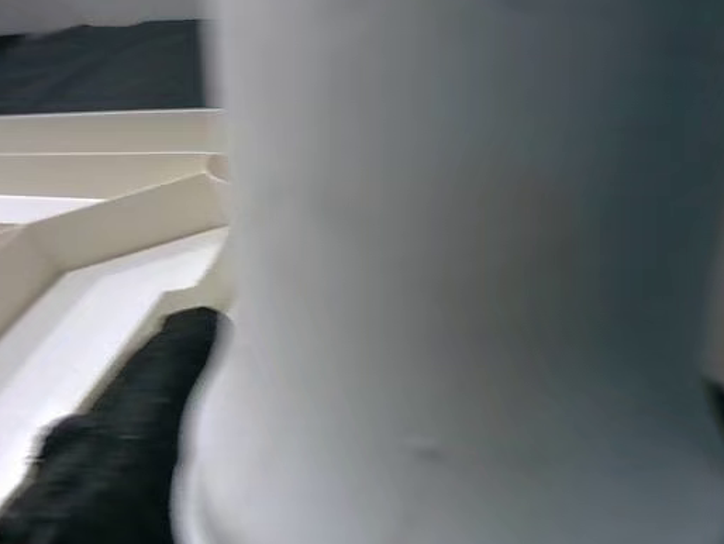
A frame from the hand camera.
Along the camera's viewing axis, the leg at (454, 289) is 70 millimetres out.
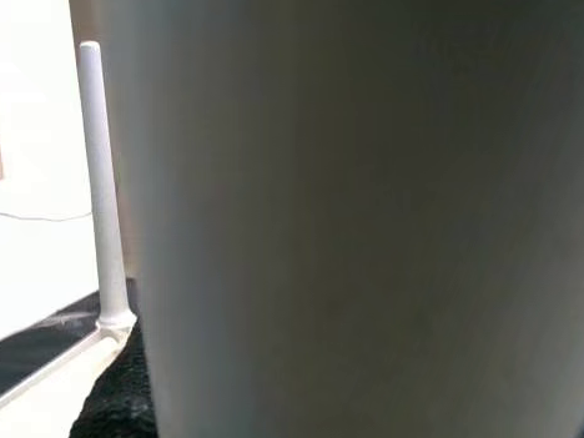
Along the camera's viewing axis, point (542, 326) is 51 millimetres out.
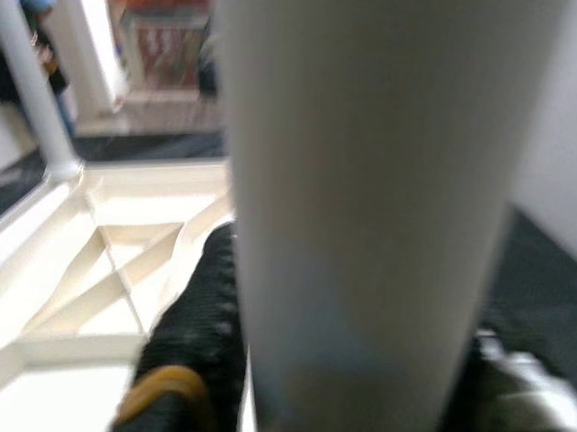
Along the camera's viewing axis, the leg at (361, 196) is 53 millimetres out.
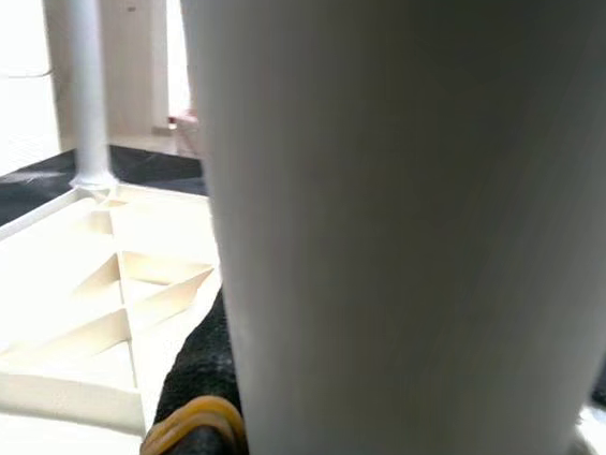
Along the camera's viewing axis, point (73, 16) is 516 millimetres out.
